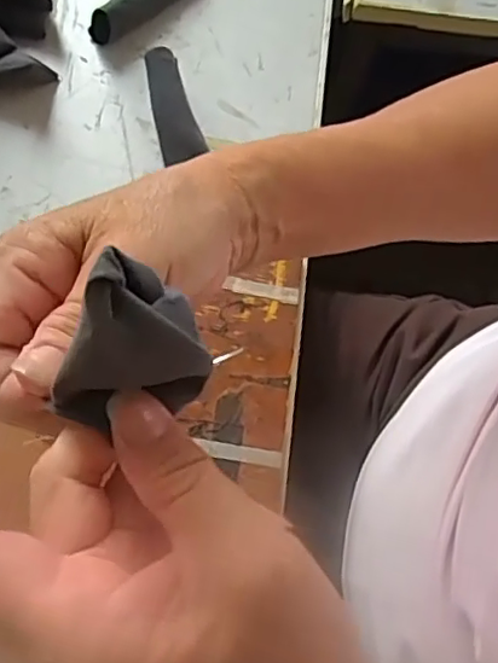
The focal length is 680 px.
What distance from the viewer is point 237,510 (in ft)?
0.537

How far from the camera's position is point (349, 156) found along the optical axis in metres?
0.270

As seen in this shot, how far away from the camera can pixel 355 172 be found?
0.271 m

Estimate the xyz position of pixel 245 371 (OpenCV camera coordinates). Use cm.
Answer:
(-0.5, 2.3, 42.5)

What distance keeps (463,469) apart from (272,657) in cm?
22.7

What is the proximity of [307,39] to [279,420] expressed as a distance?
0.962 feet

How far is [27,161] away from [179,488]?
36.4 centimetres

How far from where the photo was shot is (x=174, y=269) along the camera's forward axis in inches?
8.45

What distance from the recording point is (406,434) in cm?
41.5

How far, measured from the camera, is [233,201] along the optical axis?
0.799 ft

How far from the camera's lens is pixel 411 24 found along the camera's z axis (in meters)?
0.540

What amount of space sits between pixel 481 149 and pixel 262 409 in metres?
0.203

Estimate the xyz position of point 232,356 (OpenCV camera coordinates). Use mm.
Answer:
(-13, 15, 426)

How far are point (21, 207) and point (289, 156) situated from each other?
25.9cm

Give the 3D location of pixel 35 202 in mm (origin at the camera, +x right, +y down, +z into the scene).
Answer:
(-150, -91, 453)

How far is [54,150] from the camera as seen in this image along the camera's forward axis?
0.467m

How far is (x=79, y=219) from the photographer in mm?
213
